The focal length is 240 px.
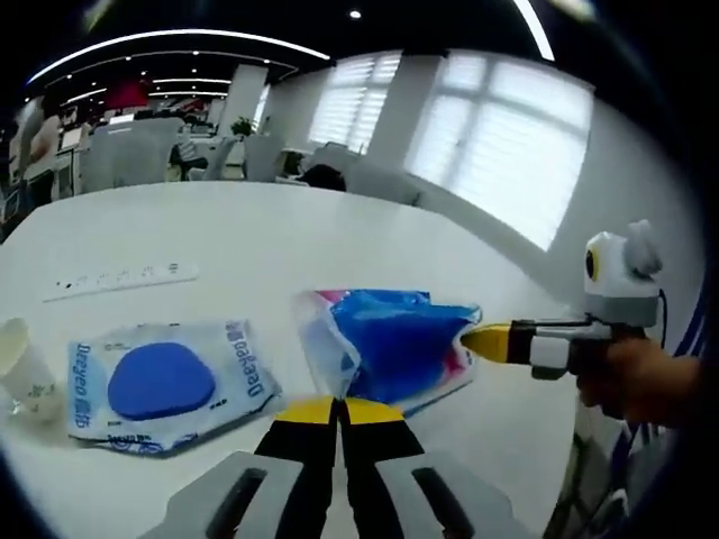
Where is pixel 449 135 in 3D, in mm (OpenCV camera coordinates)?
(1093, -1641, 2050)

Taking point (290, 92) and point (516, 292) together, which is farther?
point (290, 92)

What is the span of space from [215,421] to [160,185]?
0.816m

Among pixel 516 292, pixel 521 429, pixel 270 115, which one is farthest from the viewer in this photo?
pixel 270 115

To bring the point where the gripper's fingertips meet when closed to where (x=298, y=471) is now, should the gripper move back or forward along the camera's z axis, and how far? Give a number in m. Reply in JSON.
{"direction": "back", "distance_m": 0.074}

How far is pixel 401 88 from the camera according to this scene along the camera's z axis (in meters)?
2.357

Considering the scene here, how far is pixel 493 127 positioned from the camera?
1634 mm

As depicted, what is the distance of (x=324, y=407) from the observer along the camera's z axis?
3.77 inches

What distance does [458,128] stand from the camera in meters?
1.945

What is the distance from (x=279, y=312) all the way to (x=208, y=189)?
0.594 m

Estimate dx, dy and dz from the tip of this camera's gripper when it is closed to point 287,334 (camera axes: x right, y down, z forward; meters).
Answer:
(-0.073, 0.008, 0.152)

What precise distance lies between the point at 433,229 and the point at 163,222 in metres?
0.947

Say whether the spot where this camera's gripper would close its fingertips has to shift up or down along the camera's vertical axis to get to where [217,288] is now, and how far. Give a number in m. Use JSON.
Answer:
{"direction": "up", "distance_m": 0.047}

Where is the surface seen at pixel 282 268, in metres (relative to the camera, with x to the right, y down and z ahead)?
(-0.111, -0.028, 0.384)

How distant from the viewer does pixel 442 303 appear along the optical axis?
0.451 m

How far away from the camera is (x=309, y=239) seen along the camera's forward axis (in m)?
0.508

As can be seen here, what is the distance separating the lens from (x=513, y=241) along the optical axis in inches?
67.83

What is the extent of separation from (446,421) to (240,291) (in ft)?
1.033

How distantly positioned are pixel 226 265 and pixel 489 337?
1.195 ft

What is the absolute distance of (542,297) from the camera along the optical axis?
781 mm

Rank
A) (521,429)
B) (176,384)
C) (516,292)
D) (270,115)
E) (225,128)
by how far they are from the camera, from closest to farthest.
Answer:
(176,384)
(521,429)
(516,292)
(225,128)
(270,115)

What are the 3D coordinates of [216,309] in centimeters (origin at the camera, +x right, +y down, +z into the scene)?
(-16.9, 3.0, 26.7)

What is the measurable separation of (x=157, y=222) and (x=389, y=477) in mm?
578

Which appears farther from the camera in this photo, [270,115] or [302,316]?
[270,115]

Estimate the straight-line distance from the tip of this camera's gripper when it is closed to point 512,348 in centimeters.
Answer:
11.5

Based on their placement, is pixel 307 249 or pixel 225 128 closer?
pixel 307 249

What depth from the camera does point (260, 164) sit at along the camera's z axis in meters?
1.580
